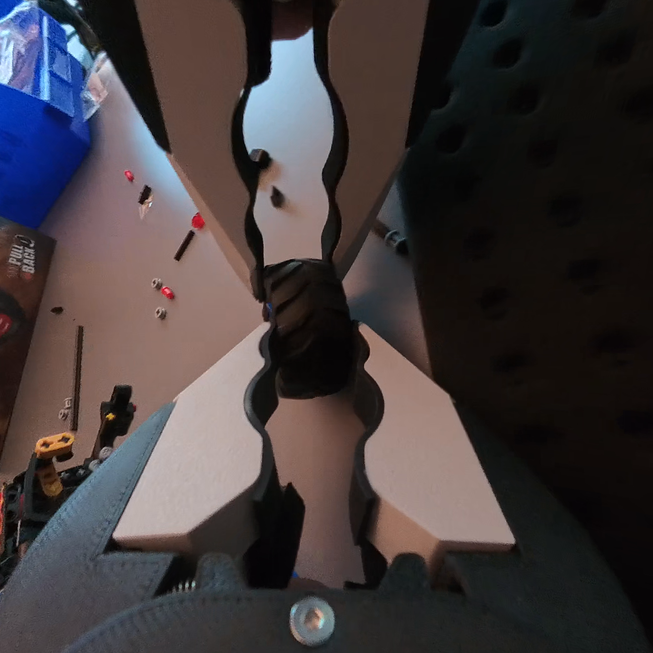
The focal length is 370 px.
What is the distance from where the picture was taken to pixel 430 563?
59 millimetres

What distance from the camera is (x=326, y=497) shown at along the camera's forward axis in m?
0.147

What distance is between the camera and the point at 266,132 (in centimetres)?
24.1

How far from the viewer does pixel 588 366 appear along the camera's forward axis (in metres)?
0.097

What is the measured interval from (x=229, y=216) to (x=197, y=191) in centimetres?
1.2

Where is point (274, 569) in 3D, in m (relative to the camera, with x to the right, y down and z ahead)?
(-0.022, 0.102, 0.142)

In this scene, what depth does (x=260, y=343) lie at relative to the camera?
11.8cm

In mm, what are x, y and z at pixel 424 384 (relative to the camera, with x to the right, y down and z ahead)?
(27, 17, 100)

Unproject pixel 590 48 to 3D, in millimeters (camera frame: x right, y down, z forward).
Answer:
(79, -82, 122)

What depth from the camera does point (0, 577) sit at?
0.133 metres

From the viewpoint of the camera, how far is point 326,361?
4.87 inches

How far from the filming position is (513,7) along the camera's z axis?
0.141 m

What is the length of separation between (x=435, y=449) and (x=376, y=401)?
0.068 feet

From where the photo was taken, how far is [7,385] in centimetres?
36.6

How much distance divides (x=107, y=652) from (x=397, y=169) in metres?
0.131

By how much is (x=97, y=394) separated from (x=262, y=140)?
0.726 ft

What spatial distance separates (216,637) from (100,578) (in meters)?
0.023
